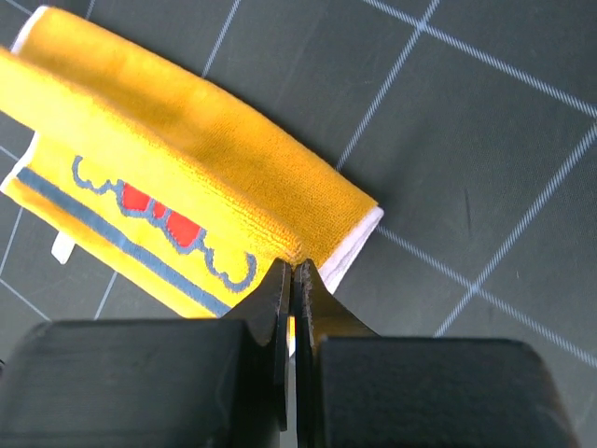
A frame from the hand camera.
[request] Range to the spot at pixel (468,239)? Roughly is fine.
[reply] 8 inches.
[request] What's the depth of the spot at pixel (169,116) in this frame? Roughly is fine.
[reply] 9 inches.
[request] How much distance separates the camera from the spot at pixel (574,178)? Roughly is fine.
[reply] 7 inches.
